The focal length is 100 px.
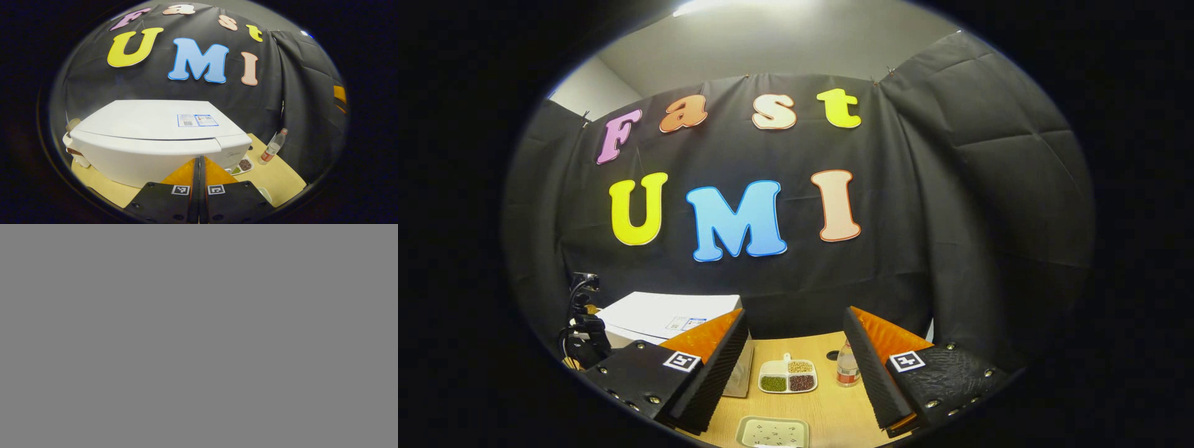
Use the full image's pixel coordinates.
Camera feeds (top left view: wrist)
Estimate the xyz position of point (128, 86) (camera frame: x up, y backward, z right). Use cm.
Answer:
(17.1, -42.0, -38.3)

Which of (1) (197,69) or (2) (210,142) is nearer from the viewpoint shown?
(2) (210,142)

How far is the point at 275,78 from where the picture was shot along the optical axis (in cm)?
62.9

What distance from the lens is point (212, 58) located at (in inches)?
19.56

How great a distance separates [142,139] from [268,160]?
1.729 feet

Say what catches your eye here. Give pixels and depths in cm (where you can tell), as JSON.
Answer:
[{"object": "wooden table", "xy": [280, 181]}, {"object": "bottle", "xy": [273, 148], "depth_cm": 33.0}, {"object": "white microwave", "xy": [146, 124], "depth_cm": 18.8}, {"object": "white container", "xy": [74, 148]}]

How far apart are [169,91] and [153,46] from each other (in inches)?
12.86

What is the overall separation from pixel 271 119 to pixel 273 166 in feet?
1.882

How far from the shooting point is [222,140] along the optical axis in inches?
6.68

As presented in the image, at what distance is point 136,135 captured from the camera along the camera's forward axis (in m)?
0.149

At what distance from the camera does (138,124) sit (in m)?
0.181

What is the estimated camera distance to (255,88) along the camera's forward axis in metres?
0.650

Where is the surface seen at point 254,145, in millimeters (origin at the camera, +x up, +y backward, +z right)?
(-230, -547, 362)

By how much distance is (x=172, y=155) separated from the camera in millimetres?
134

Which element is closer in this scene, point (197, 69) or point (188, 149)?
point (188, 149)

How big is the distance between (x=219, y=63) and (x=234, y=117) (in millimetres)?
438

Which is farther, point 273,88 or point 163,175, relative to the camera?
point 273,88

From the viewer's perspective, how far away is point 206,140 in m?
0.167
